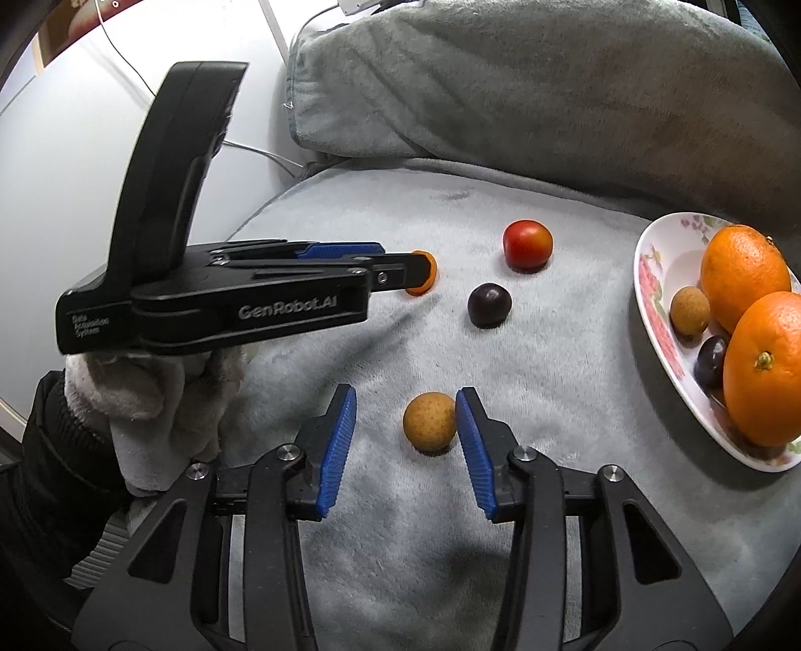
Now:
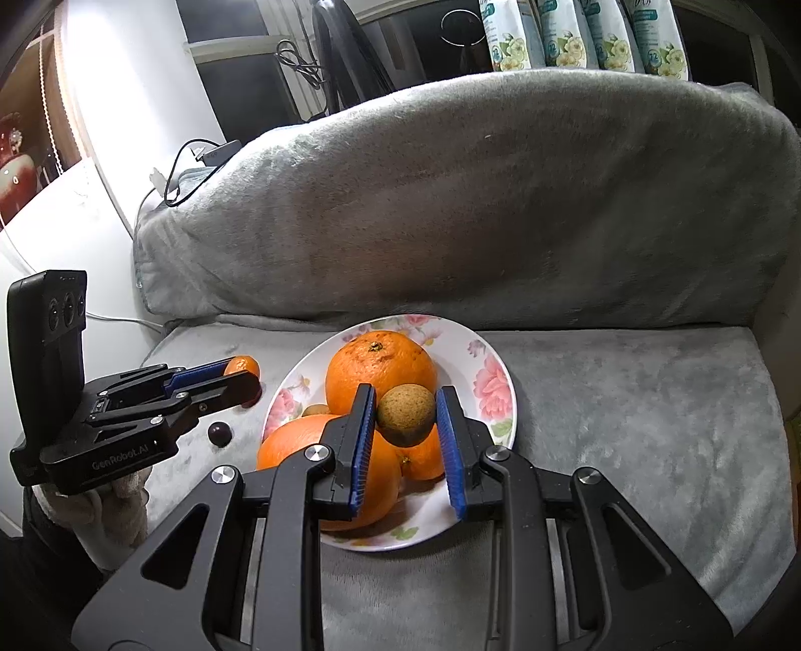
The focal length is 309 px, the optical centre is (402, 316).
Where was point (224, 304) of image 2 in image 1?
[436, 142]
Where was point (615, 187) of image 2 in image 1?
out of view
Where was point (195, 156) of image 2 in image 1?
out of view
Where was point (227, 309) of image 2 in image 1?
[437, 151]
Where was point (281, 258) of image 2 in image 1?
[620, 100]
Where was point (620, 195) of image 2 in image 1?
out of view
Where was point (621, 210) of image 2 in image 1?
out of view
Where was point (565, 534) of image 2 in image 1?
on the gripper
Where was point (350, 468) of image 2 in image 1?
on the gripper
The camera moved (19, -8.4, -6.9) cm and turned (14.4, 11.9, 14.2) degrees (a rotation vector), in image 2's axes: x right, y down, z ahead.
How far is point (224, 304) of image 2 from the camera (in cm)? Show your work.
In image 1: (436, 142)
Lens distortion: too large to triangulate
Depth by eye ~ 38.7 cm
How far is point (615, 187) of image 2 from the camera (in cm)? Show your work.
In image 1: out of view, so can't triangulate
Depth by eye ~ 14.4 cm
